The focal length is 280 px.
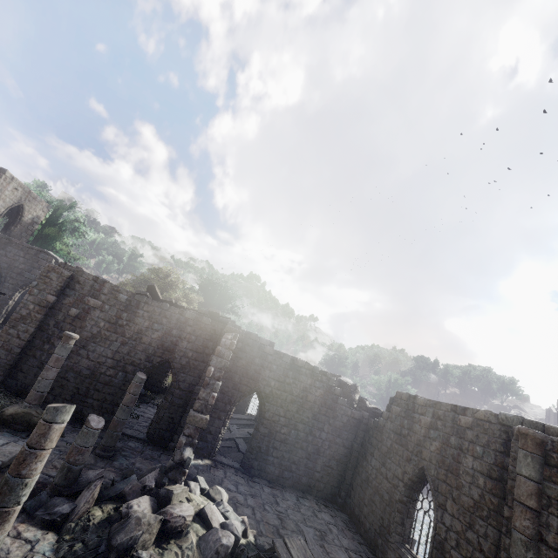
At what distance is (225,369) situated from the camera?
37.9 ft

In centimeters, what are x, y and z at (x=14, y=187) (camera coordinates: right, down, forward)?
(-2133, -741, 2248)

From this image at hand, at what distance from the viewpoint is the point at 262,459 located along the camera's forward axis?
15312 millimetres

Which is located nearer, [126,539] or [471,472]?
[126,539]

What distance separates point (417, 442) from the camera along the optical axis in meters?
12.3

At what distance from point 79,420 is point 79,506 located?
8.02 meters

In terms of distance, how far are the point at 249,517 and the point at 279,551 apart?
9.59ft

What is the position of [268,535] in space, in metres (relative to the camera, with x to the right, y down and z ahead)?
(-0.41, 9.63, 10.47)

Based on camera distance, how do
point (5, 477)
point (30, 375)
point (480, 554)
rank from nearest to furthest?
point (5, 477) < point (480, 554) < point (30, 375)

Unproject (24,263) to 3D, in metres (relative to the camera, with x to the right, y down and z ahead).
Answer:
(-19.23, -1.15, 21.11)

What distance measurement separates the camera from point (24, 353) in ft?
46.7

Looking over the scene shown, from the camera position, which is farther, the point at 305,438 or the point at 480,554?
the point at 305,438

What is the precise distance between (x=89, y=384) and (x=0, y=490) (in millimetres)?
10297

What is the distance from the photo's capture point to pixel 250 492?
13164 millimetres

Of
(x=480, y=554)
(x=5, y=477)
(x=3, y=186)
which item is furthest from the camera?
(x=3, y=186)

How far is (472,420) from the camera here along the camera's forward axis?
1028cm

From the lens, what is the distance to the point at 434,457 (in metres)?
11.2

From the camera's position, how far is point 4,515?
5.27 meters

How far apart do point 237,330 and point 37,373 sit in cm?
1055

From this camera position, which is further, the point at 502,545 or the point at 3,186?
the point at 3,186

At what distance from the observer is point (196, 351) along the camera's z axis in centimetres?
1586

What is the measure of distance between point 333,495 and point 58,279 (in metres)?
19.1

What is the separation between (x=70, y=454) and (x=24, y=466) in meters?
3.65
